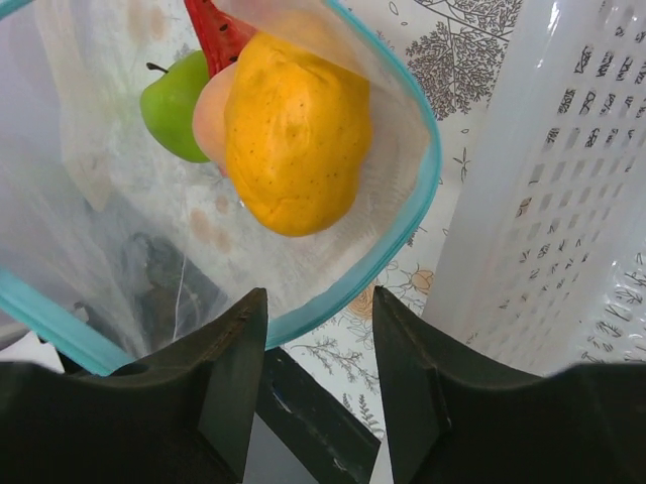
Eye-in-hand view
Asked which side of the yellow mango the green apple is on, which answer would be the truth, left or right?

left

Seen from the camera, does reaching the green apple from its right put the hand between the yellow mango and the green apple?

yes

For an observer way out past the green apple and the yellow mango, facing the camera, which would be the background object, the green apple or the yellow mango?

the yellow mango

